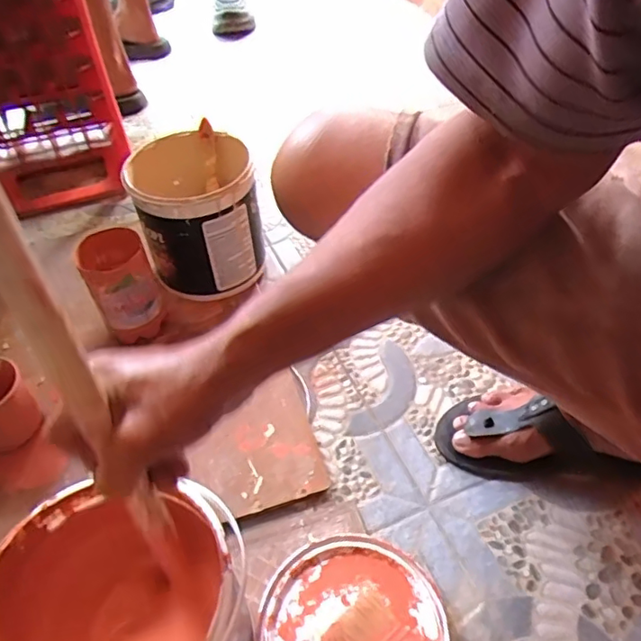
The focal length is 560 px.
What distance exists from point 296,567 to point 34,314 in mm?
402

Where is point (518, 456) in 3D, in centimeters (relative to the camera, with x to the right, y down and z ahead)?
(22.7, 15.6, 63.8)

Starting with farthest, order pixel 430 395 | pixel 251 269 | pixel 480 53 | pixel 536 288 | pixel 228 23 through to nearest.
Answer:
pixel 228 23 > pixel 251 269 > pixel 430 395 > pixel 536 288 > pixel 480 53

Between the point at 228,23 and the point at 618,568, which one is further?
the point at 228,23

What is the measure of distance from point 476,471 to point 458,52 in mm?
476

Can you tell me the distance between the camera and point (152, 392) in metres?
0.334

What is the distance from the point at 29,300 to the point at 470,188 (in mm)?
261

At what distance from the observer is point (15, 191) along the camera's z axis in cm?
103.8

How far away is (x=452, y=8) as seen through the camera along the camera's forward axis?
311 millimetres

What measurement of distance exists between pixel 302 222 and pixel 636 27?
0.314 metres

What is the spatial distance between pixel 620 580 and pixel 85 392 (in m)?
0.550

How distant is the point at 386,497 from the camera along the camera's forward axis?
63.4 cm

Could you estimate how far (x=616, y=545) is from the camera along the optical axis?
0.589 m

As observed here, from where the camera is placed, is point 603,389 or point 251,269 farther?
point 251,269

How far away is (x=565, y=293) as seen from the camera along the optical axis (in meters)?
0.412

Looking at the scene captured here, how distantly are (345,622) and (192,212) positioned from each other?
508 mm

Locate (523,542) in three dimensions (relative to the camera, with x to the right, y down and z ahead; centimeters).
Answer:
(21.7, 23.7, 59.4)

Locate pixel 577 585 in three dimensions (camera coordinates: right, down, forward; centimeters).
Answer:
(26.0, 26.8, 56.1)

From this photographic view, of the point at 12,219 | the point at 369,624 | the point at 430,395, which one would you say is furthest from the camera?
the point at 430,395

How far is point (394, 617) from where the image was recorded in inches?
20.79

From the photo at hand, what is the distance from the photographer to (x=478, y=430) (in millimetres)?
644

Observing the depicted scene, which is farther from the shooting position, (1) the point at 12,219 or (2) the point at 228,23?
(2) the point at 228,23

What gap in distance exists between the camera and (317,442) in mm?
679
